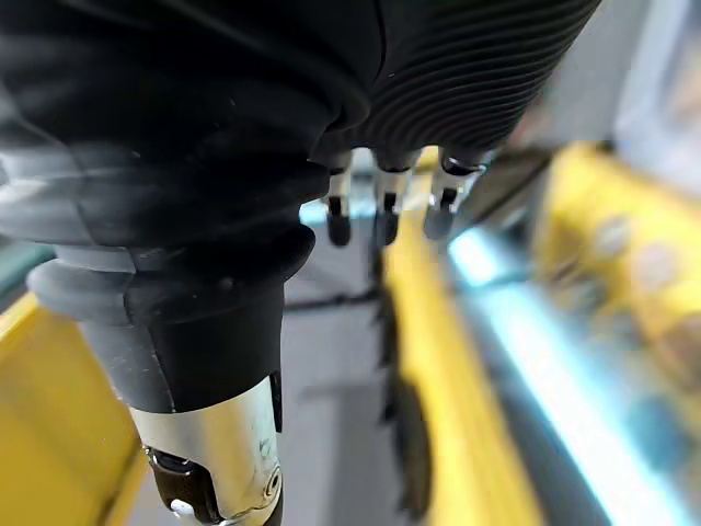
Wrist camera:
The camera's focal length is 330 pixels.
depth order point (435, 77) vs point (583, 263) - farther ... point (583, 263)
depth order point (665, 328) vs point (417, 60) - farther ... point (665, 328)
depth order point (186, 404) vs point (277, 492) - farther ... point (277, 492)
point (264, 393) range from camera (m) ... 0.070
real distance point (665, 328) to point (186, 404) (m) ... 0.768
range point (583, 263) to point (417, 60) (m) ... 0.867
